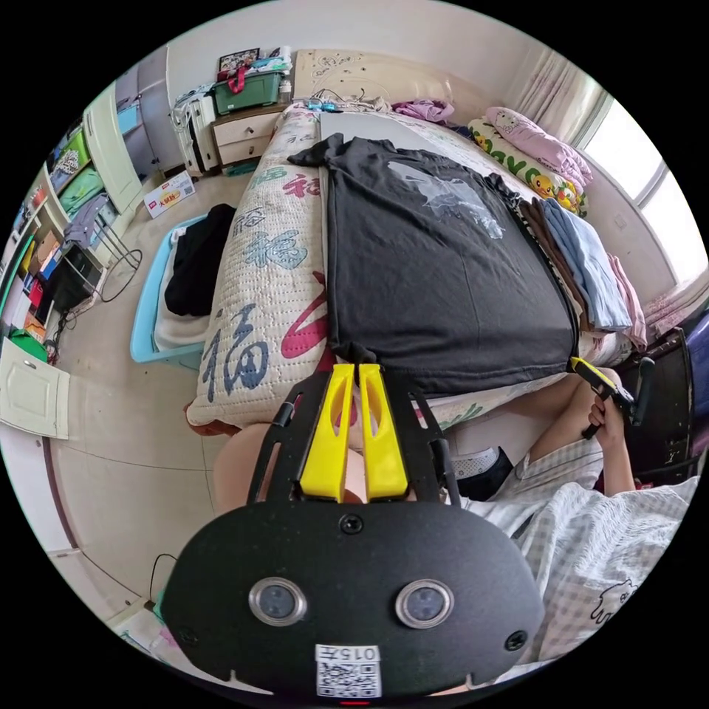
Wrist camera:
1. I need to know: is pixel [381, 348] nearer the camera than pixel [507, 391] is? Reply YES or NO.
YES
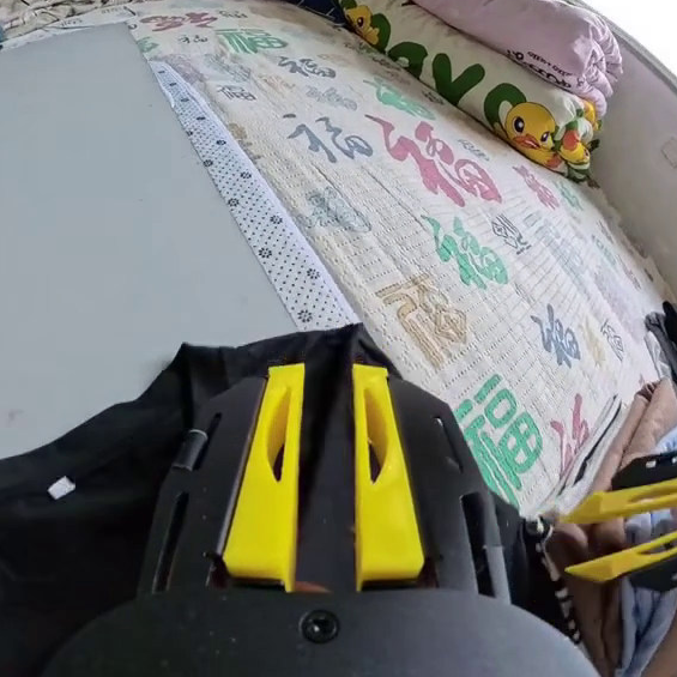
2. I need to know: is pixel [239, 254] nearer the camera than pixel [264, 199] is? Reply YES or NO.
YES
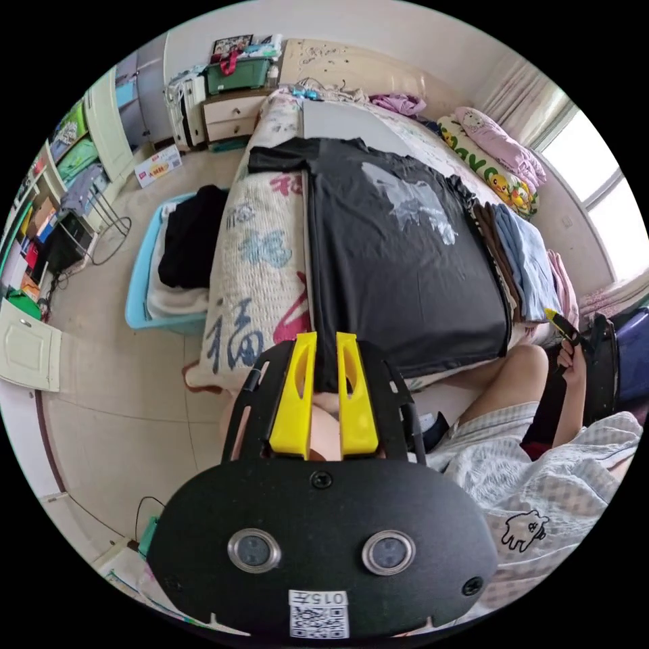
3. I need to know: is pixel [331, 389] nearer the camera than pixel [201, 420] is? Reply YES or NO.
YES
